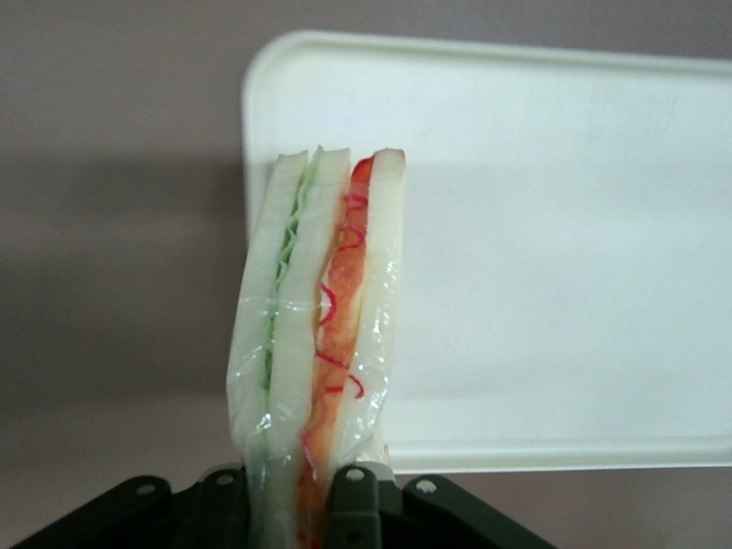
[INFO] the tray at (549, 229) depth from viewpoint (cm): 26.4
[INFO] the sandwich at (321, 344) depth value (cm): 12.7
[INFO] extra camera distance the spot at pixel (492, 404) compared to the spot at pixel (319, 358) (cm): 17.9
